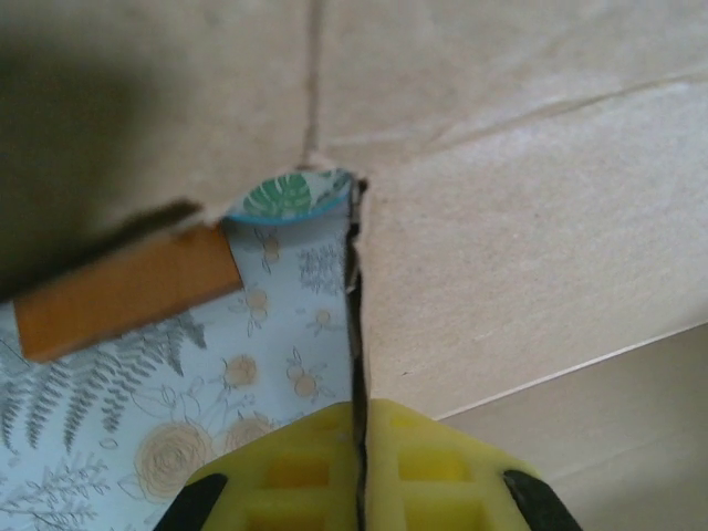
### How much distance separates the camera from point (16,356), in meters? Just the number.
0.243

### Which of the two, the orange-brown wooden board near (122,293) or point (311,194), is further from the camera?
point (311,194)

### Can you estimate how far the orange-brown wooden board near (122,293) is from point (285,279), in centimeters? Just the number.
9.4

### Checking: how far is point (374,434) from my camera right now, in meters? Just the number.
0.075

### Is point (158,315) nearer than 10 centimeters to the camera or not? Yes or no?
no

